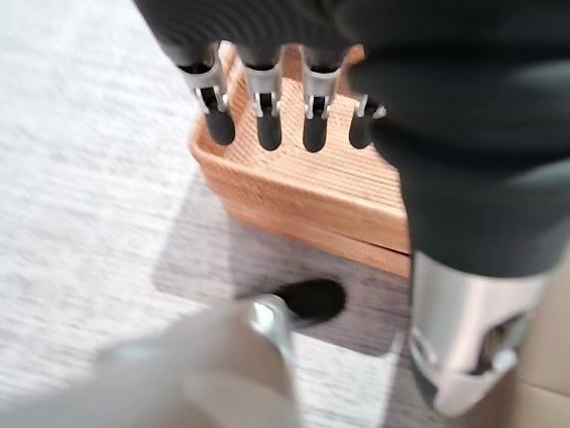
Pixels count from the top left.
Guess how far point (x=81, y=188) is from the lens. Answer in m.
0.630 metres.
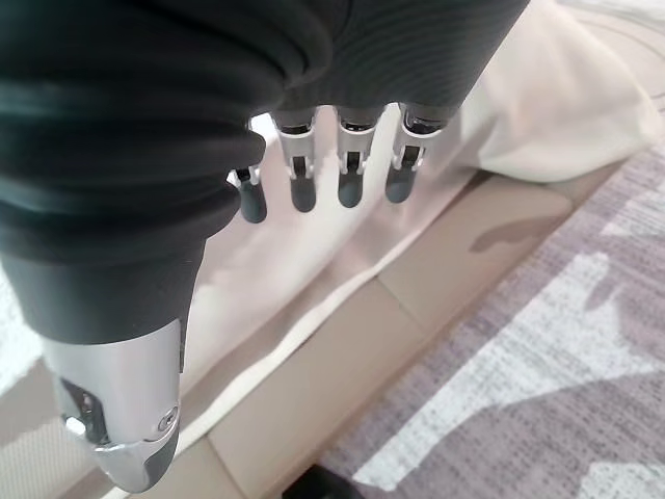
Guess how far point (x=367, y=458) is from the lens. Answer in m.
0.471 metres.
